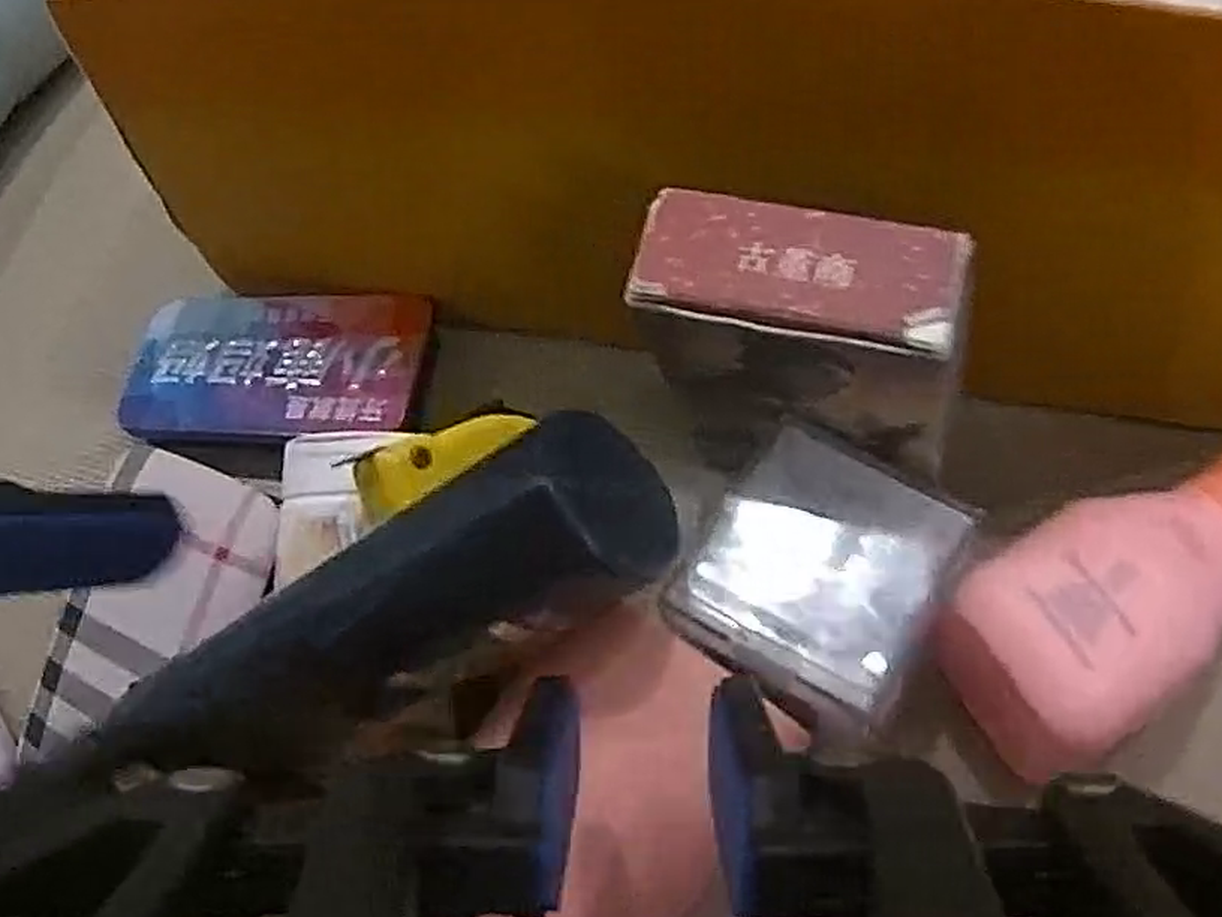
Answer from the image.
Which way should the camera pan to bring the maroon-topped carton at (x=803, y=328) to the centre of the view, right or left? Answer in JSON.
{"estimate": "right"}

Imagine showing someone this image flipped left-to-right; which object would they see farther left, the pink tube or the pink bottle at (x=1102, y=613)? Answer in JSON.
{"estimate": "the pink bottle"}

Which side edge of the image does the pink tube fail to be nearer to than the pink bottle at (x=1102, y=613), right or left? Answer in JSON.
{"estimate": "right"}

